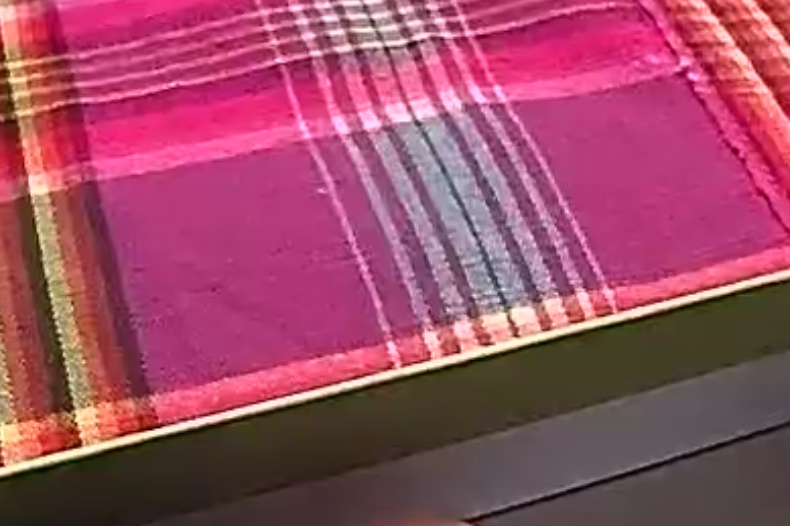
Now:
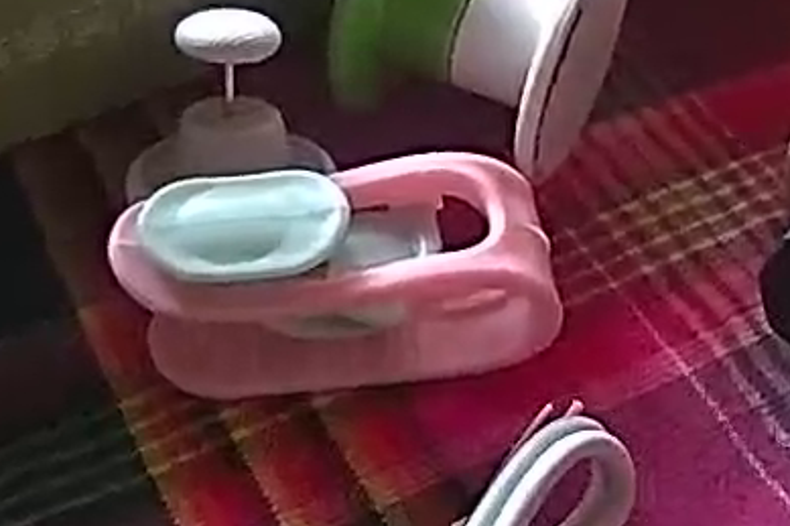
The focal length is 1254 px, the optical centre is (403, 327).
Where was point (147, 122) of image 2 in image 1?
out of view
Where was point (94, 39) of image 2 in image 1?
out of view
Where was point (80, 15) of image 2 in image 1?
out of view
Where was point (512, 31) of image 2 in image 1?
out of view
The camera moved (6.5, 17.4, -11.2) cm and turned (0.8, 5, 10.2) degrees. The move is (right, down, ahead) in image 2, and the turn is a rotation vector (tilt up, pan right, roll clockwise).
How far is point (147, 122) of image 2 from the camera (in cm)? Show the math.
Same point in image 1: out of view, so can't triangulate
Depth by eye ≈ 17.3 cm
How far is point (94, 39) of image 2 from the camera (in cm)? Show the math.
Same point in image 1: out of view, so can't triangulate
Depth by eye ≈ 15.7 cm
